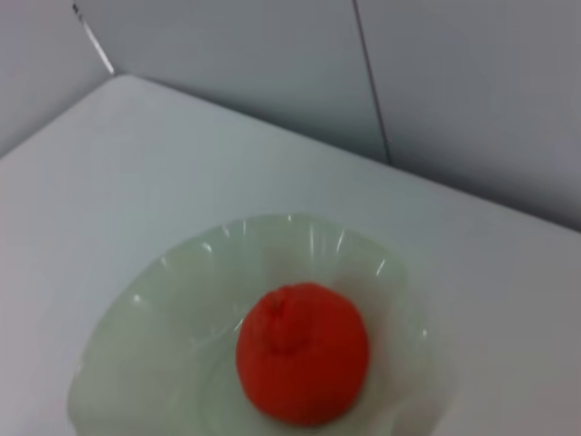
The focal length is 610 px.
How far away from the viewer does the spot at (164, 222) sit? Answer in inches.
21.6

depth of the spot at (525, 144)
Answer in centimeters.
43.5

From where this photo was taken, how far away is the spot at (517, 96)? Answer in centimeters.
41.2

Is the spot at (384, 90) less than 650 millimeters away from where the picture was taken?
yep

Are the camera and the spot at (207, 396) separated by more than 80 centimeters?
nope

